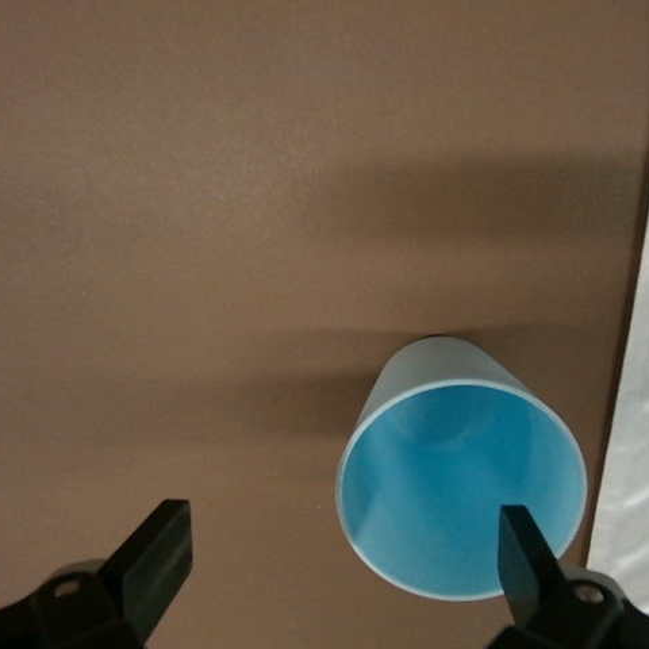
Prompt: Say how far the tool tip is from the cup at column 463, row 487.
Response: 0.068 meters.

